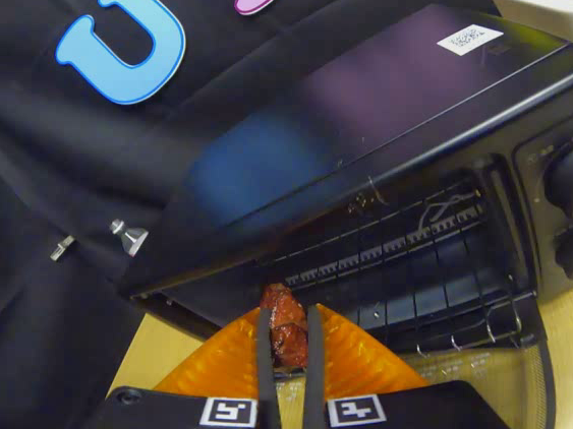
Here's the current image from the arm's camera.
Q1. Under 35 centimetres from the camera, the spot at pixel 54,329?
A1. No.

Q2. Under 6 centimetres from the camera, the black toaster oven at pixel 438,131?
A2. No.

Q3. Under 30 centimetres from the camera, the spot at pixel 137,64?
A3. No.

Q4. Under 10 centimetres from the camera, the spot at pixel 417,14?
A4. No.

Q5. Under 28 centimetres from the camera, the spot at pixel 249,181?
A5. Yes.

Q6. Under 50 centimetres from the camera, the spot at pixel 246,137?
A6. Yes.

Q7. The spot at pixel 173,156 is how far from the camera? Round it.
A7. 74 centimetres.

Q8. depth from camera for the spot at pixel 365,35
Round it.
A8. 52 centimetres.

